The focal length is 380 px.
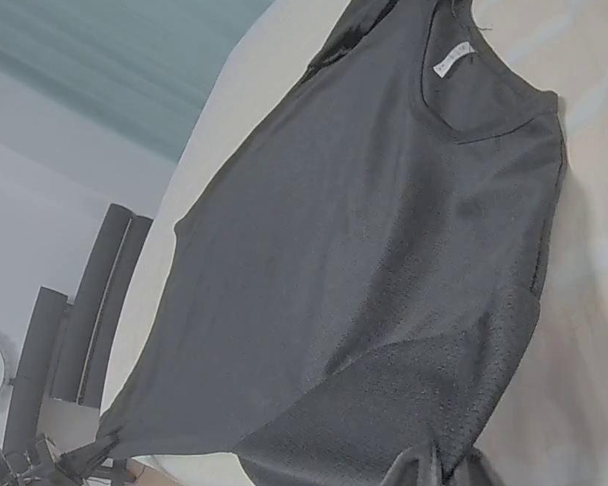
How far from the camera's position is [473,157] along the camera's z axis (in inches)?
7.23

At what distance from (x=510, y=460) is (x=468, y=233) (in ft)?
0.334

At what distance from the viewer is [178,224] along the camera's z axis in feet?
2.463

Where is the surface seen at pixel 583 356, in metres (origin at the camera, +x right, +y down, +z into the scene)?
(0.098, 0.042, 0.110)

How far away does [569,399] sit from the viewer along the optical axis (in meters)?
0.108

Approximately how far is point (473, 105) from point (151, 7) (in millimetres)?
2106

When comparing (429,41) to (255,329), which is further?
(255,329)

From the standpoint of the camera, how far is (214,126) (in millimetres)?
946

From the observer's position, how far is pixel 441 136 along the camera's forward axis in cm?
21.4

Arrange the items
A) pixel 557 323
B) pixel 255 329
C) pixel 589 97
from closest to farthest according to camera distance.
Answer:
1. pixel 557 323
2. pixel 589 97
3. pixel 255 329

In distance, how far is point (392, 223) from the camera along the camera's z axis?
20.1 cm

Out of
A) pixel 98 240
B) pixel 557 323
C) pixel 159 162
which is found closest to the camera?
pixel 557 323

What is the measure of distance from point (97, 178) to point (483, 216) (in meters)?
2.772

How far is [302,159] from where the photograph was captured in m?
0.379

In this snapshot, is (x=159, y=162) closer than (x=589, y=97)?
No

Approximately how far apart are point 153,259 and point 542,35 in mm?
879

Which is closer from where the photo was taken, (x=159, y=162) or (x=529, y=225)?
(x=529, y=225)

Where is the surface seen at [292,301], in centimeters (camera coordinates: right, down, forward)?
(-0.9, 4.2, 28.1)

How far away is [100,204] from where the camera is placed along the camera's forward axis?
8.119ft

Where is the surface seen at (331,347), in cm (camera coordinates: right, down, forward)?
(1.4, 5.9, 21.4)

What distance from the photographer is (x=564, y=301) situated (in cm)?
12.4

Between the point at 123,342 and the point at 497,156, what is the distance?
0.918 m

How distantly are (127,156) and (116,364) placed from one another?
211.1 cm
